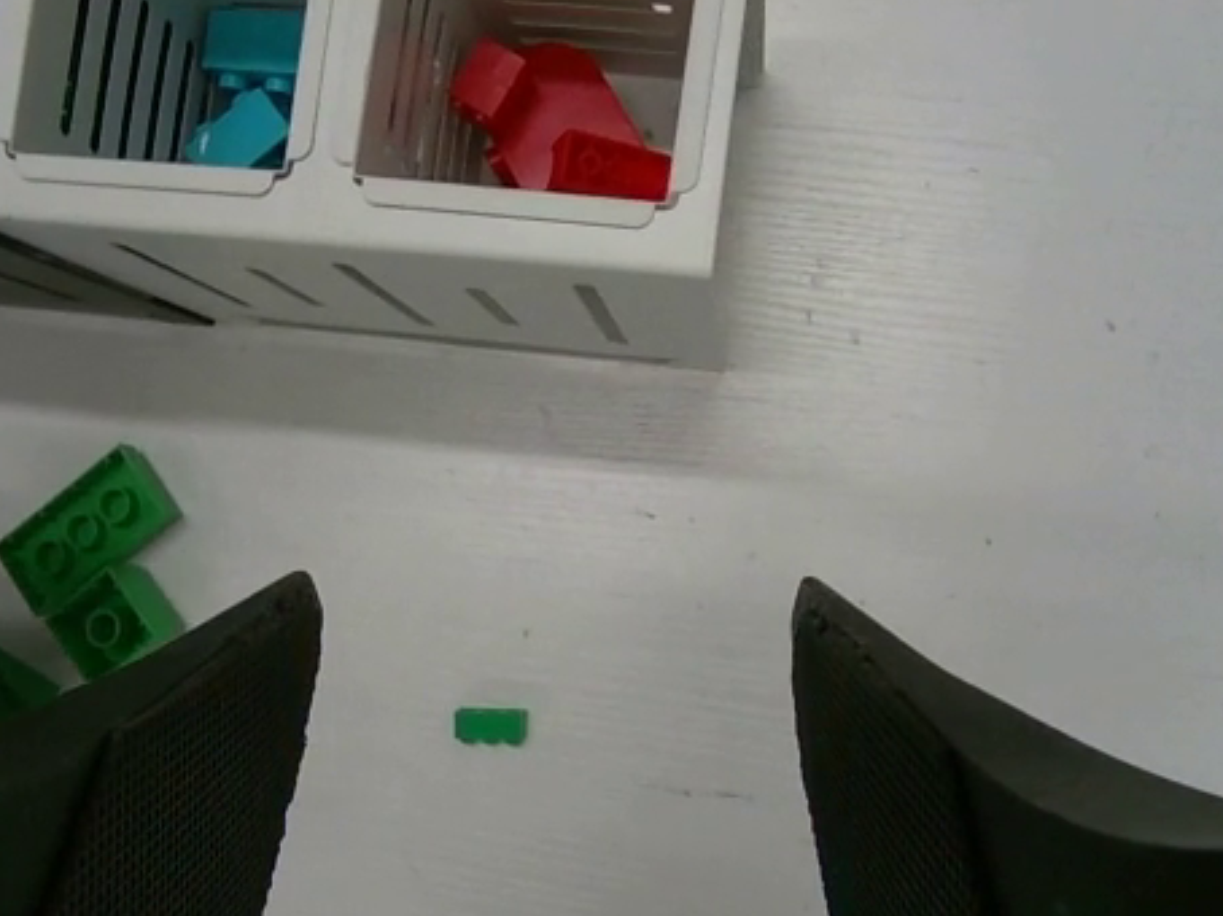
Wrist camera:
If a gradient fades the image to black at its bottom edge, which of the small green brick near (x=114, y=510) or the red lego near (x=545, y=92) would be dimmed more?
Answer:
the small green brick
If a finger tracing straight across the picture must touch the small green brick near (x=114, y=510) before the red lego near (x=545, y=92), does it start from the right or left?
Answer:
left
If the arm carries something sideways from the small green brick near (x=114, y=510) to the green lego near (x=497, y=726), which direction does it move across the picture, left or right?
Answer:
right
